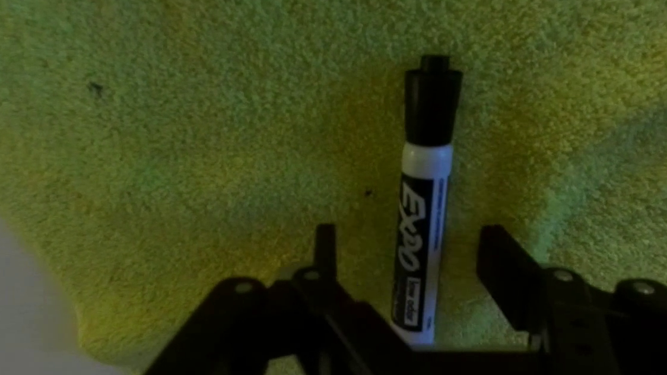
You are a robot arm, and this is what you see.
Prompt: nearer the camera? the spot at (399, 16) or the spot at (374, 272)
Response: spot at (399, 16)

Prompt: Depth estimate for the spot at (420, 212), please. Answer in inches. Number only.
Response: 6.1

Prompt: Where along the depth axis is the spot at (405, 208), counting from the camera? Answer in inches. Number only.
Response: 6.2

Prompt: Can you tell how far the spot at (154, 121) is from the camera? Answer in inches. Number only.
Response: 6.6

